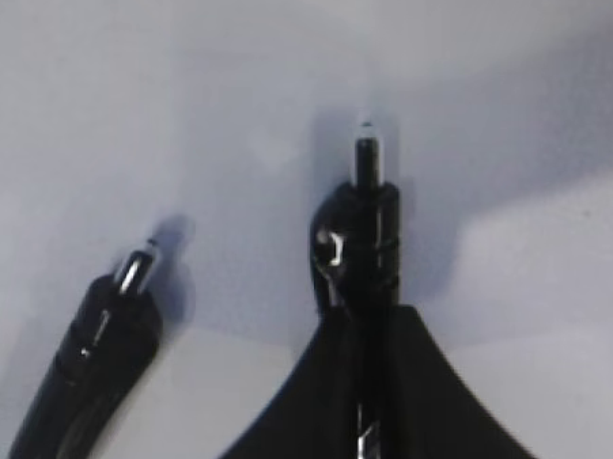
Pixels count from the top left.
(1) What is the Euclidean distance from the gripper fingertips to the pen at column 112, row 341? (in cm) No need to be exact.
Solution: Something like 4 centimeters.
